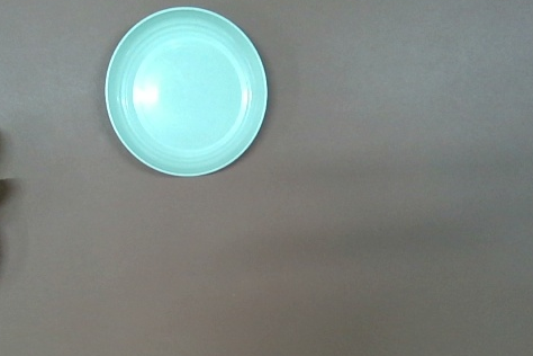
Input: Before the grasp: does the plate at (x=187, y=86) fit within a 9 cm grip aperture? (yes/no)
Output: no
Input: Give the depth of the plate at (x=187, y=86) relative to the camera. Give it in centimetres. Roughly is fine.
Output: 55
